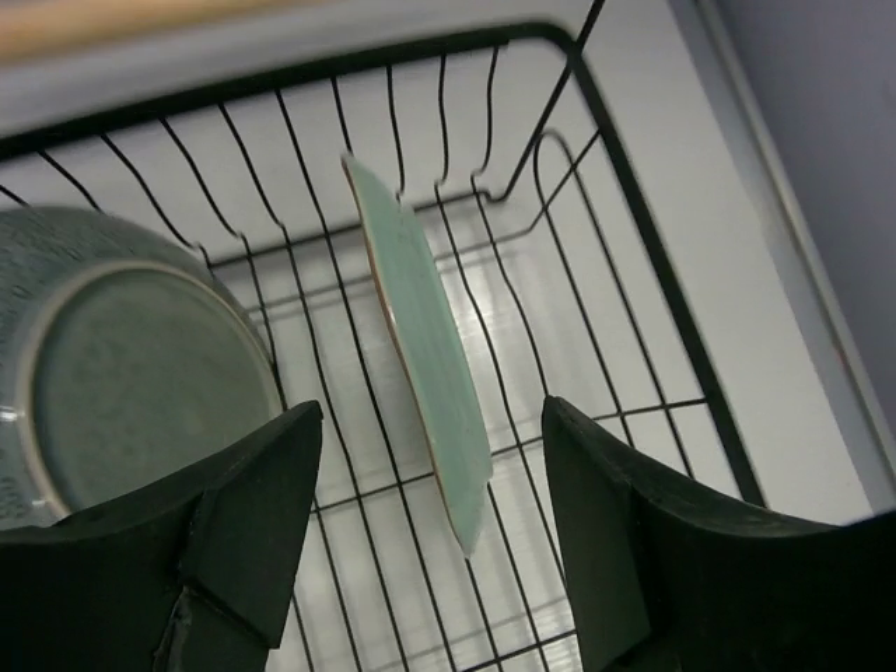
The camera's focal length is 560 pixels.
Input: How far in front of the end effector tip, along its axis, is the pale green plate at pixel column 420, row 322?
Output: 62 mm
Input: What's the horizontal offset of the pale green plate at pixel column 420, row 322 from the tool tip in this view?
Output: 6 mm left
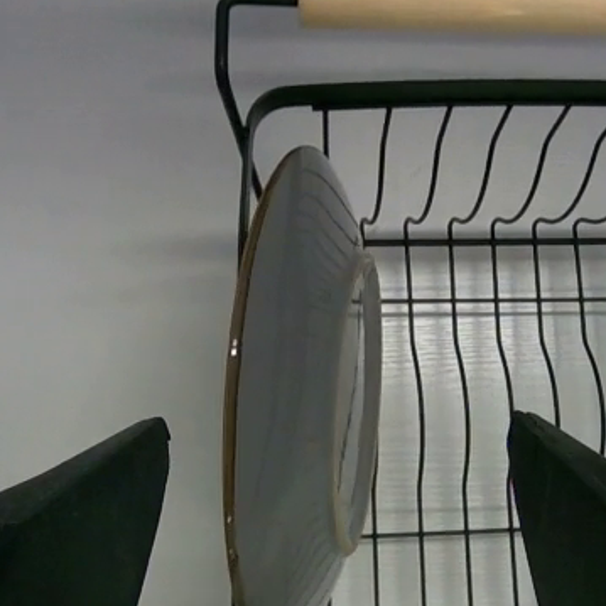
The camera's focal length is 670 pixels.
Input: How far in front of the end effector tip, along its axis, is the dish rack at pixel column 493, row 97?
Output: 171 mm
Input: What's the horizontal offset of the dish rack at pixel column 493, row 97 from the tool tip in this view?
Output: 60 mm right
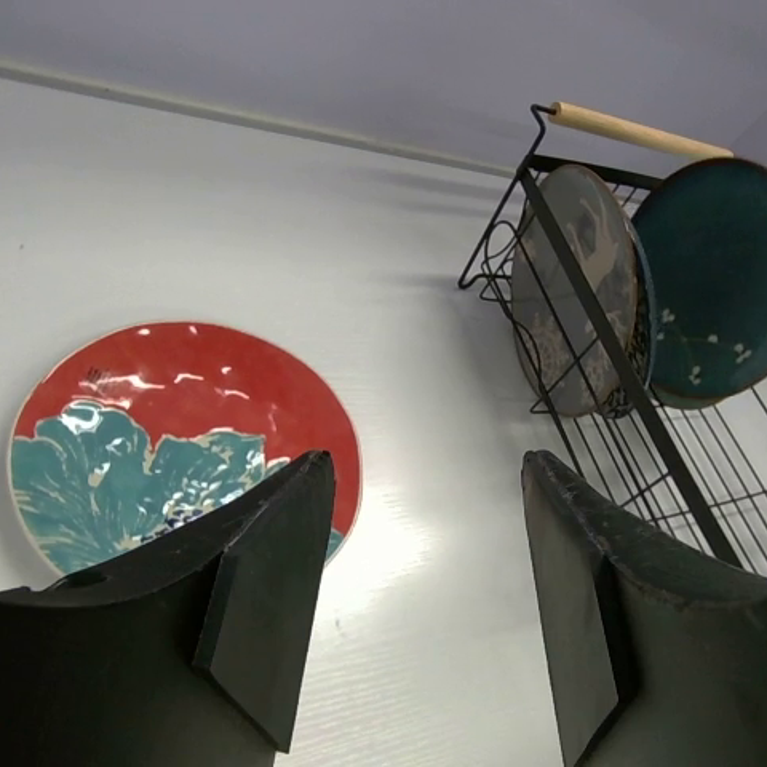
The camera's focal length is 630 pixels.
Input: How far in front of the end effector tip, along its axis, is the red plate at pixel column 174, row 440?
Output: 151 mm
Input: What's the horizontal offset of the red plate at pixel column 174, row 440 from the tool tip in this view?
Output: 173 mm left
